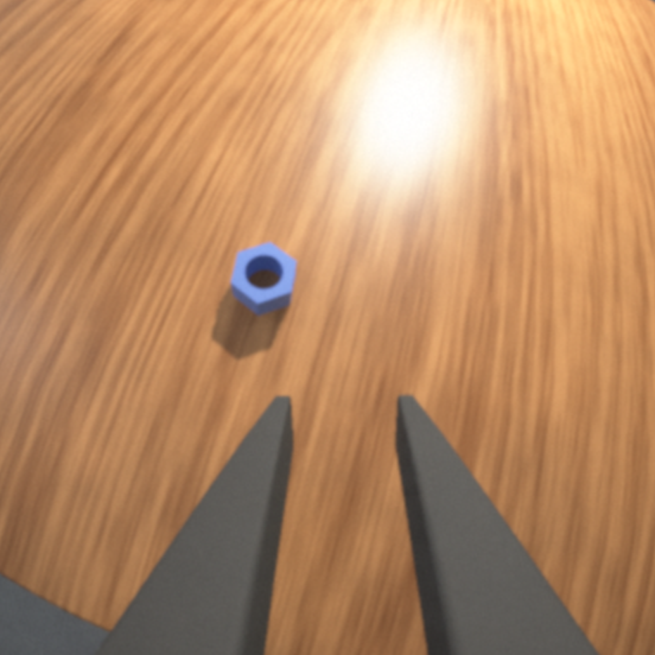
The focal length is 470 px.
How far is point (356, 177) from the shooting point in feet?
0.776

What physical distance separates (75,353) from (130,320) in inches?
1.18

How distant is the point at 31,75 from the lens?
24.8cm

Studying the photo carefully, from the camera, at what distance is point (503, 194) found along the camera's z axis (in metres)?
0.243

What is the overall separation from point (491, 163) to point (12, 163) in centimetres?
28.3

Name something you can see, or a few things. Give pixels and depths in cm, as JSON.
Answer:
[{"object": "nut", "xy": [258, 263], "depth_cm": 20.6}]

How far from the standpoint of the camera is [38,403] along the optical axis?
0.587 feet

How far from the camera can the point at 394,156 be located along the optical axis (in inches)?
9.63

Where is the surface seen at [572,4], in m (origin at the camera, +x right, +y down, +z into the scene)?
(0.253, -0.325, 0.354)

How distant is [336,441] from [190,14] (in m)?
0.306

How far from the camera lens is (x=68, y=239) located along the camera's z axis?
208 millimetres

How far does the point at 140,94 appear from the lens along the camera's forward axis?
0.808ft

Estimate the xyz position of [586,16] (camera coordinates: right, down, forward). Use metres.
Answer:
(0.263, -0.307, 0.348)

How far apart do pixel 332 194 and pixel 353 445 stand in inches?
4.84

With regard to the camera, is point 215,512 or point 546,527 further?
point 546,527

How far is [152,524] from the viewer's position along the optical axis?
168 mm
